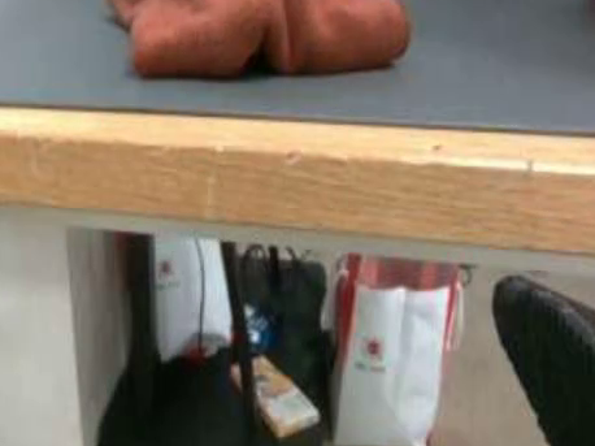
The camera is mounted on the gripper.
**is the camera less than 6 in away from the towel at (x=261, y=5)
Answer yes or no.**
no

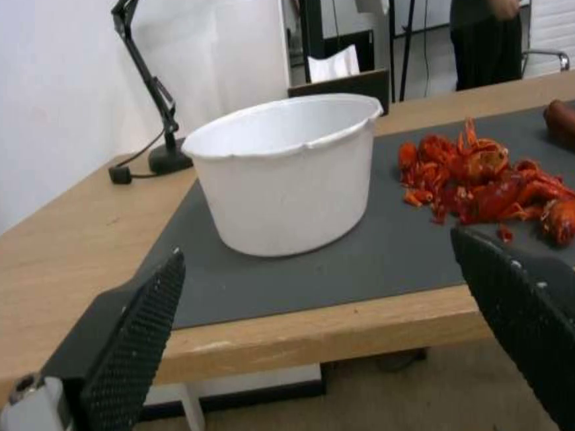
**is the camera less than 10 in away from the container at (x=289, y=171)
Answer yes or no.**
no

